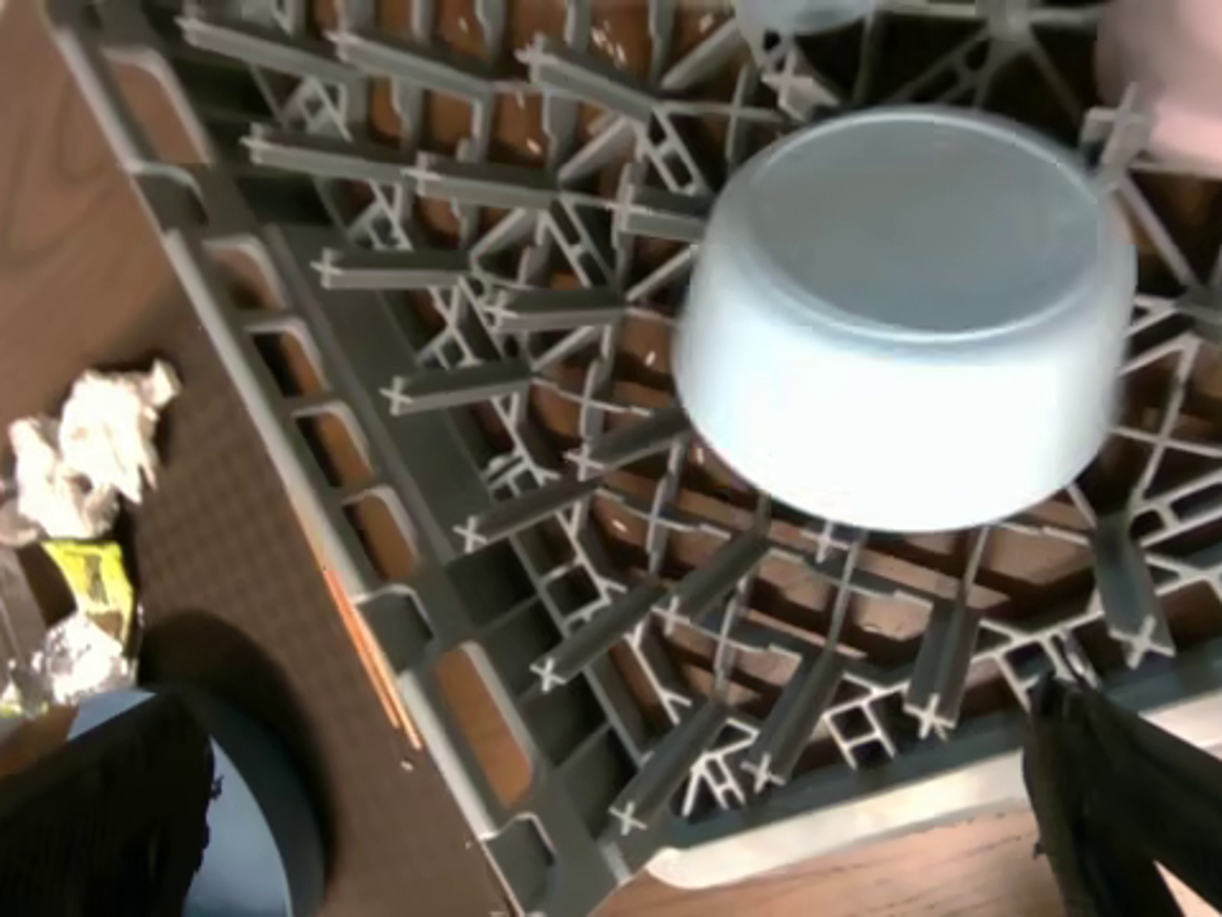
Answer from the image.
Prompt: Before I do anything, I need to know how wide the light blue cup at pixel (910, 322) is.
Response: I'd estimate 102 mm.

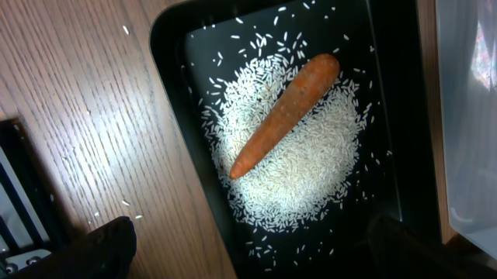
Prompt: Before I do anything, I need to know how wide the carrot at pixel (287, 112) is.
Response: I'd estimate 23 mm.

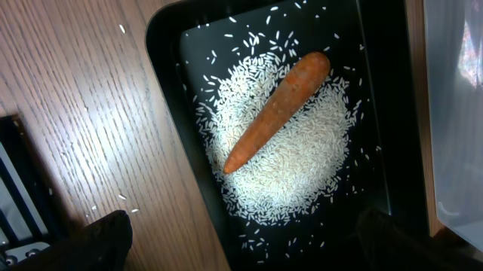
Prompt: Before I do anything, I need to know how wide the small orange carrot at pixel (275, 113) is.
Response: I'd estimate 23 mm.

